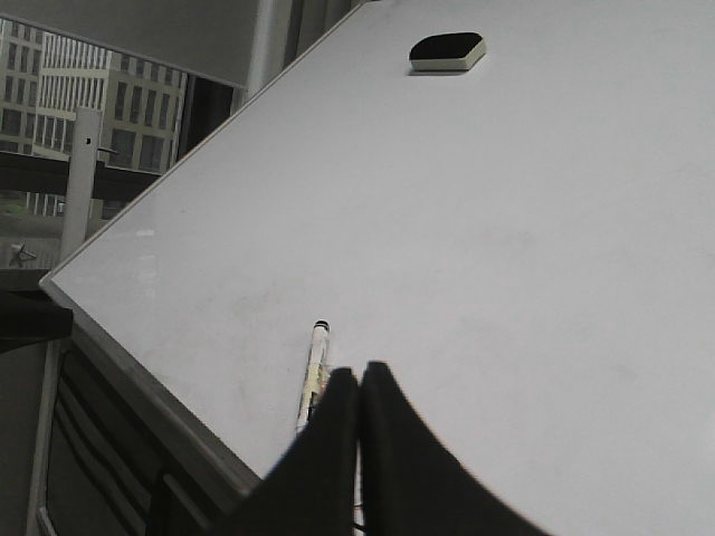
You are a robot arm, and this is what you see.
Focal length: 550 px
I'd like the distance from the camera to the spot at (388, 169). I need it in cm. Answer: 67.9 cm
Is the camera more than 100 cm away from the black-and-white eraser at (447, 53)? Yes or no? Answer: no
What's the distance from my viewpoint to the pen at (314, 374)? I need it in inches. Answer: 18.5 in
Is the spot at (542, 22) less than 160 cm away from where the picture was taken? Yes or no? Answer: yes
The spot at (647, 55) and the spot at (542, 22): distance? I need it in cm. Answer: 19.8 cm
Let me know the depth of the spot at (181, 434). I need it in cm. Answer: 51.9 cm
